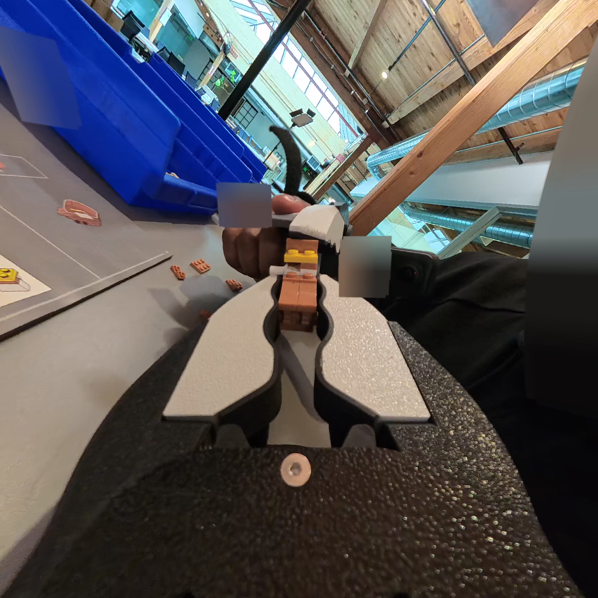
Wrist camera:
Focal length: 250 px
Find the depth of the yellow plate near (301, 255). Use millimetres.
123
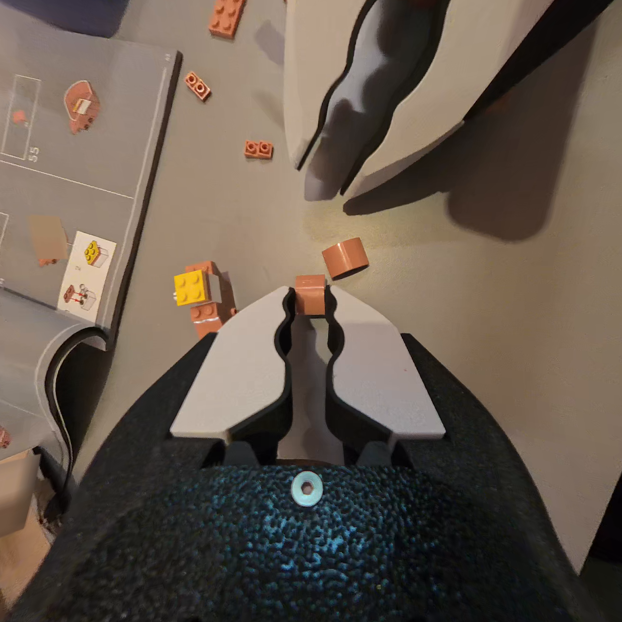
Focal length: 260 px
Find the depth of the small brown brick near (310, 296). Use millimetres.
138
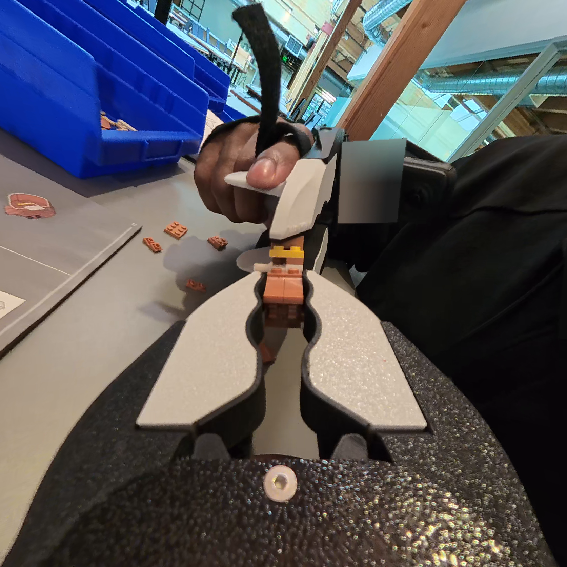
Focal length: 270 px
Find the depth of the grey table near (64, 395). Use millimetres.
132
